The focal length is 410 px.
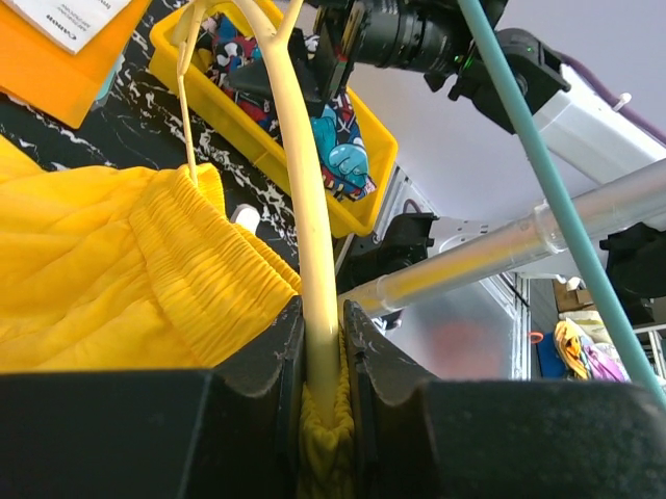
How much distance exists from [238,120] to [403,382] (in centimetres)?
48.1

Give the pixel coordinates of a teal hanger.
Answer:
(543,156)

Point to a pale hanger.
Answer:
(302, 208)

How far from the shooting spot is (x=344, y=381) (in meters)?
0.108

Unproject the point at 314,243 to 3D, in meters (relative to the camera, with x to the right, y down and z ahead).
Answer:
(-0.006, -0.003, 0.118)

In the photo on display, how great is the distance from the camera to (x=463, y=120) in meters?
0.726

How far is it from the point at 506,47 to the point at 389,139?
0.394m

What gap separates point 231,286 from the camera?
0.173m

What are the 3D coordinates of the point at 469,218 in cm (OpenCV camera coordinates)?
(29.6, -7.6, 88.5)

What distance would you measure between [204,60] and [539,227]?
51.8cm

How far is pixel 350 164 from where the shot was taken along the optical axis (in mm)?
552

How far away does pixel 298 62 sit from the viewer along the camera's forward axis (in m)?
0.351

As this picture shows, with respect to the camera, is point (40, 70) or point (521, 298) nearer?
point (40, 70)

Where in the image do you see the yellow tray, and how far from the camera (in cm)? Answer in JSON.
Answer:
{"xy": [378, 156], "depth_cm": 72.7}

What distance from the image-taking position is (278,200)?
22.67 inches

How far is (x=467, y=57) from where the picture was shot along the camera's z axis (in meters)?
0.343

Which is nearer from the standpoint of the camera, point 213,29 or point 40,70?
point 40,70

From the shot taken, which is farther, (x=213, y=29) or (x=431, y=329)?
(x=431, y=329)

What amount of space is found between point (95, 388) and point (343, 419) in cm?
7.4

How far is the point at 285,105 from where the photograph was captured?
13.3 cm
